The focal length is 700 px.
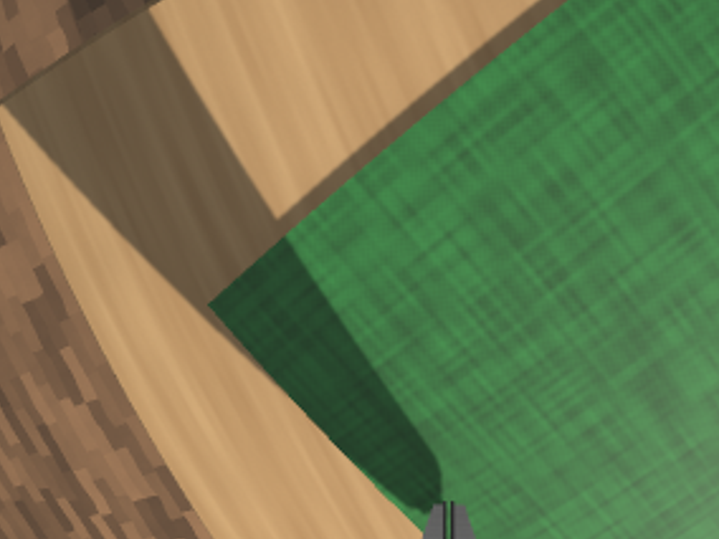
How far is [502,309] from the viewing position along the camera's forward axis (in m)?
0.142

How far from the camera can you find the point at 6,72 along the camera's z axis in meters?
0.911

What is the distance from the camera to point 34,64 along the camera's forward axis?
0.899 metres

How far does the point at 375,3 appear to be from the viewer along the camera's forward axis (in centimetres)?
13.2

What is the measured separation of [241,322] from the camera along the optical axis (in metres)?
0.154

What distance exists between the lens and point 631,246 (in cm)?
13.3

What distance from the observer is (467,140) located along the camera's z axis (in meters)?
0.134
